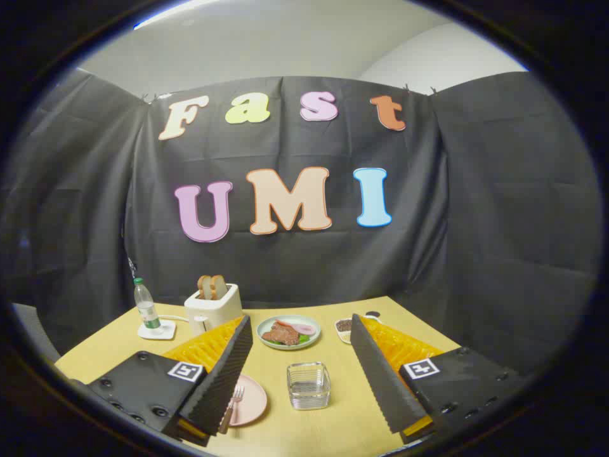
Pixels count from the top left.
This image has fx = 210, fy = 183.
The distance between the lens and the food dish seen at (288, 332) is 54.9 centimetres.
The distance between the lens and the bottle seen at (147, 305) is 47.6 centimetres.
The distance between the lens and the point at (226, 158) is 87.3 centimetres.
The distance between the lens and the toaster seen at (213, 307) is 48.3 centimetres.
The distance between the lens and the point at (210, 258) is 89.1 centimetres.
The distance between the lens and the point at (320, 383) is 31.3 centimetres.
